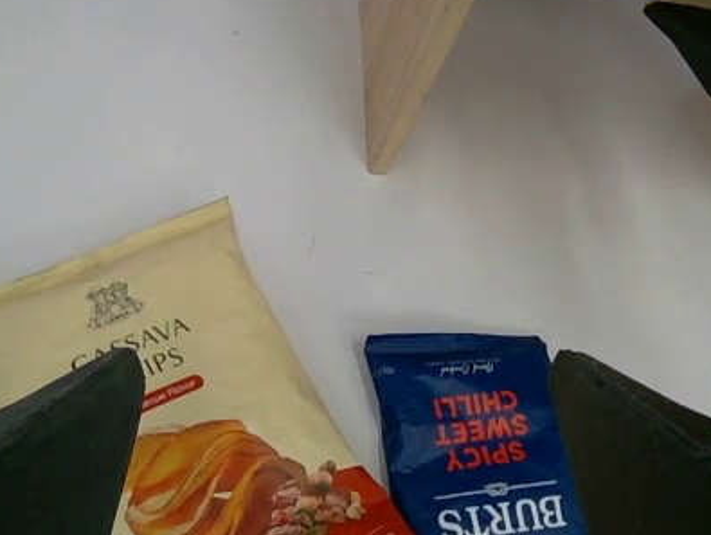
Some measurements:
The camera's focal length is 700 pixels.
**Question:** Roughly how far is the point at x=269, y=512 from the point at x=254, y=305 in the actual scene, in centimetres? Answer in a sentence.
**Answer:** As the crow flies, the point at x=269, y=512 to the point at x=254, y=305 is 12 cm.

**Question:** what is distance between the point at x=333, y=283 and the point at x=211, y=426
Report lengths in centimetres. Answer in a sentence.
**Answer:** A straight line from the point at x=333, y=283 to the point at x=211, y=426 would be 16 cm long.

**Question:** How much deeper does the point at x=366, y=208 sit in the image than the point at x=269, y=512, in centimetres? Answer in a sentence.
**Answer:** The range offset of the point at x=366, y=208 beyond the point at x=269, y=512 is 17 cm.

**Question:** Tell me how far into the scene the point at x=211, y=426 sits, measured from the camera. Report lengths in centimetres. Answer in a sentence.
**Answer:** The camera is separated from the point at x=211, y=426 by 37 cm.

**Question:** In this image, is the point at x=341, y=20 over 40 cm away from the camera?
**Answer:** yes

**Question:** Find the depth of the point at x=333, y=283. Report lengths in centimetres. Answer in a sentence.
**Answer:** Measured from the camera, the point at x=333, y=283 is 49 cm away.

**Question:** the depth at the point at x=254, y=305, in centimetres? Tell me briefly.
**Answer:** The depth of the point at x=254, y=305 is 42 cm.

